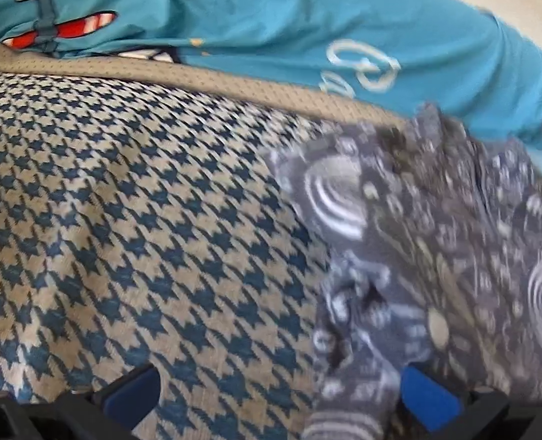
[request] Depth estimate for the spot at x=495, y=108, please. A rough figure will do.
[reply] 36 cm.
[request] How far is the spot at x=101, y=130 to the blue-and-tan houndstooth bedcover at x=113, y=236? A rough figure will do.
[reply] 11 cm.
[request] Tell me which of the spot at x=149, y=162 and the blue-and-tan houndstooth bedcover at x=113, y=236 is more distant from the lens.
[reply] The spot at x=149, y=162.
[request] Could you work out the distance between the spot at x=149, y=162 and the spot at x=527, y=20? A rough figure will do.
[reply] 51 cm.
